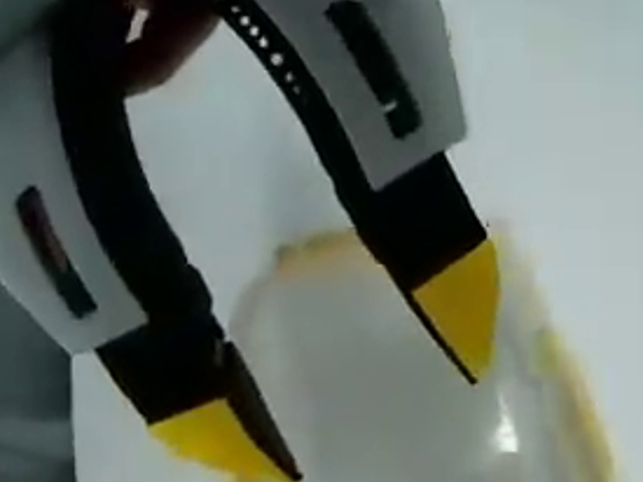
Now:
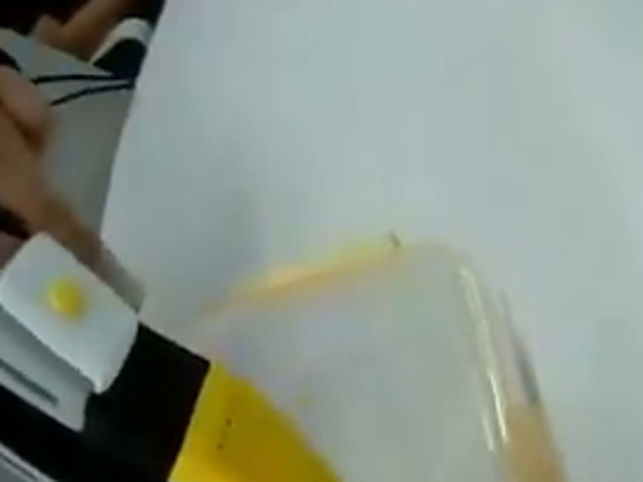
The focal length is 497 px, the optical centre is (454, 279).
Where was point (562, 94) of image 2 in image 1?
[536, 104]
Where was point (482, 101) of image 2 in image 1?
[466, 109]
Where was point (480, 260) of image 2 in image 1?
hidden
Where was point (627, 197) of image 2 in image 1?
[597, 190]
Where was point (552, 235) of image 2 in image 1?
[536, 221]
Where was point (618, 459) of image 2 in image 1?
[609, 407]
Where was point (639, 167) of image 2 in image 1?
[606, 165]
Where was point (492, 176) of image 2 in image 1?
[479, 172]
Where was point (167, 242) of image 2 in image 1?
hidden
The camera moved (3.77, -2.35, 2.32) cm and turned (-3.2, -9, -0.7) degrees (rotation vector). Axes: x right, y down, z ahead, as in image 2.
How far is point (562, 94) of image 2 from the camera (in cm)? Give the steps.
Match in image 1: (536, 104)
Lens distortion: too large to triangulate
Depth by eye ≈ 24.3 cm
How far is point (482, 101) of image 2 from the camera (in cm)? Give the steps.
Match in image 1: (466, 109)
Lens distortion: too large to triangulate
Depth by eye ≈ 25.2 cm
